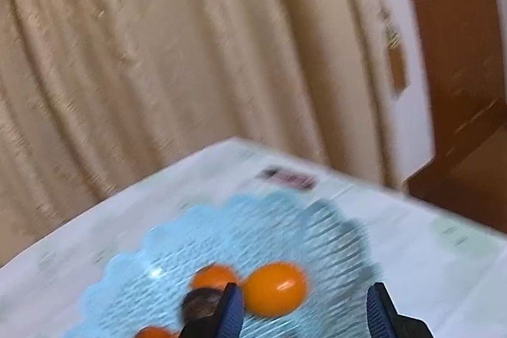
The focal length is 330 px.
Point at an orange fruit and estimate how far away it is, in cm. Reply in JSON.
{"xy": [277, 287], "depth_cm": 20.1}
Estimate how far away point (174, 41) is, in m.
0.661
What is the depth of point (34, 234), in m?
0.568
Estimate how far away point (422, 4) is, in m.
1.148
